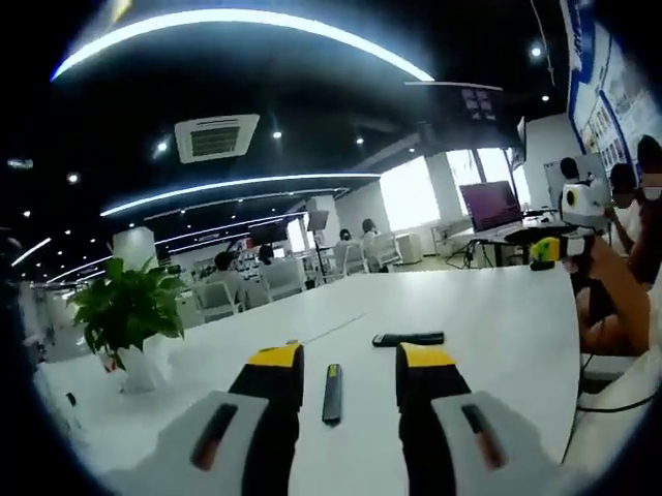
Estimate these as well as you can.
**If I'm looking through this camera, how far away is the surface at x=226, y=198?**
5.00 metres.

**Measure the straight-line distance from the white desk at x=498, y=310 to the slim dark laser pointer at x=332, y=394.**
0.40 metres.

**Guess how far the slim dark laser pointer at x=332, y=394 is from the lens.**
0.28 metres.

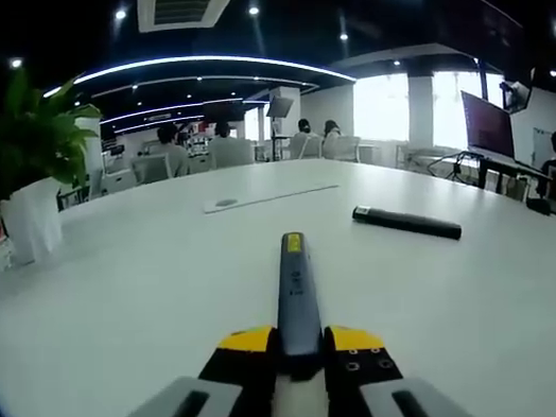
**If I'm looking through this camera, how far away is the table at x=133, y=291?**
0.16 metres.

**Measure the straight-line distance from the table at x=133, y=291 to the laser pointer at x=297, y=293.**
0.15 metres.

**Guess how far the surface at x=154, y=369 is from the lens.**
0.09 metres.

